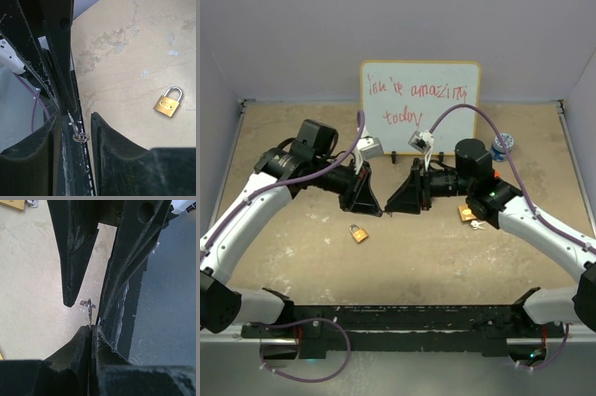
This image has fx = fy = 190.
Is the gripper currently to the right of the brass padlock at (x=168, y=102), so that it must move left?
No.
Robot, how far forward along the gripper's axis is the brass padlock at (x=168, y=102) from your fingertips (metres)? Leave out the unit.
0.125
